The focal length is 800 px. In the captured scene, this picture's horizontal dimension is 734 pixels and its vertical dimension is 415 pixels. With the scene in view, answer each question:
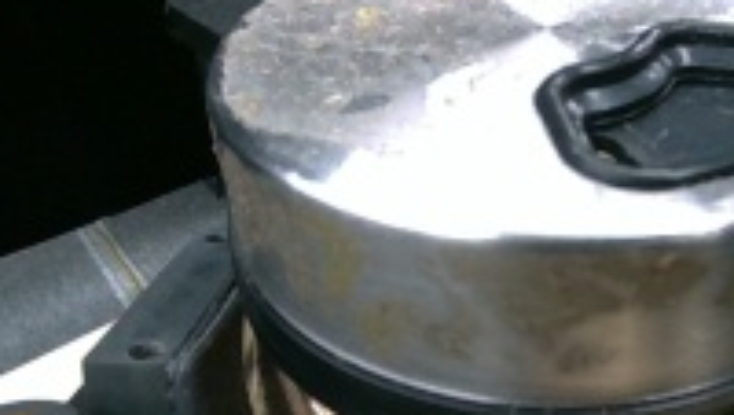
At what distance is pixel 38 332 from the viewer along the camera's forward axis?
4.800ft

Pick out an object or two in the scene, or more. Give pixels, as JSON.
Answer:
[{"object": "steel-lidded spice jar", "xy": [541, 306]}]

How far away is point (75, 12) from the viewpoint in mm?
1197

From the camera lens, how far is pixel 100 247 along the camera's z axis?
1.633m

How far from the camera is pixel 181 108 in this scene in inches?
53.63

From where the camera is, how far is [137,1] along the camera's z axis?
123.4 cm

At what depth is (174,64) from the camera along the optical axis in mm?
1305

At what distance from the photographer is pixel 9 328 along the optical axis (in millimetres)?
1476
